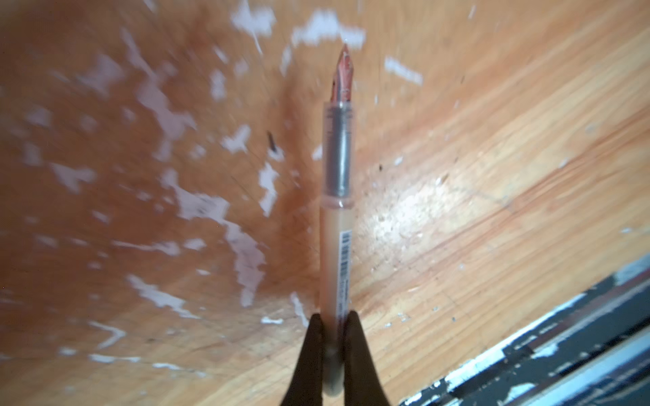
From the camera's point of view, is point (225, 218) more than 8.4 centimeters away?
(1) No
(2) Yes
2
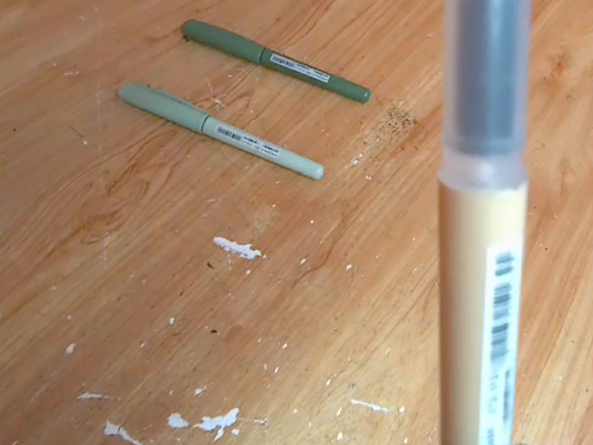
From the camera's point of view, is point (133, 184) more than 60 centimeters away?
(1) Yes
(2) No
2
